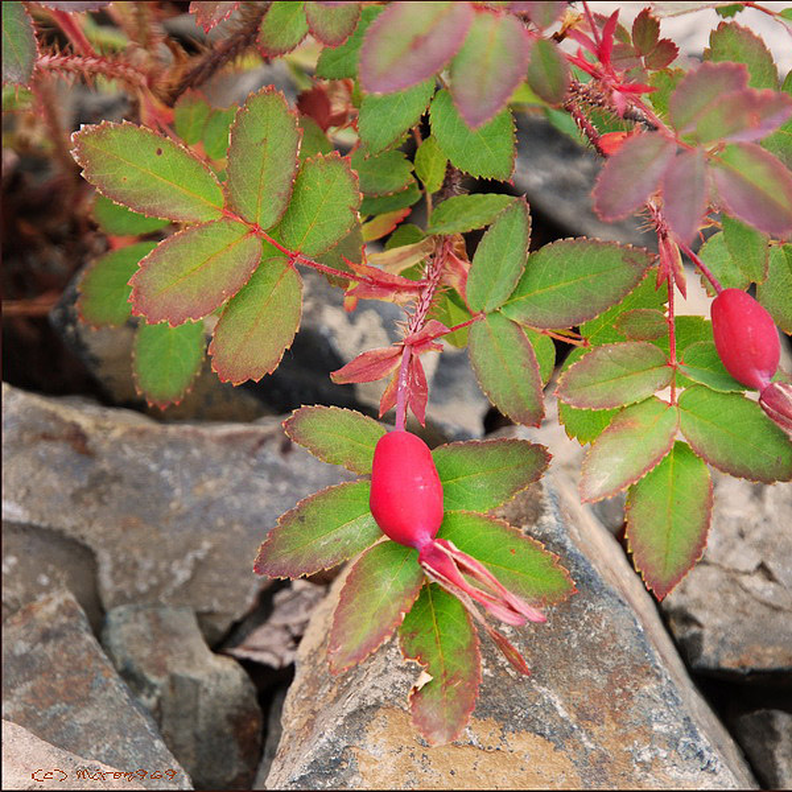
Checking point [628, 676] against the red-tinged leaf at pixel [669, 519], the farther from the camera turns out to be point [628, 676].
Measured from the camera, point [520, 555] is 24.0cm away.
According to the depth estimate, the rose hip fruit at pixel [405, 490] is 22.8cm from the camera.
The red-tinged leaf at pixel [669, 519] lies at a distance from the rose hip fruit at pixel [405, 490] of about 4.6cm.
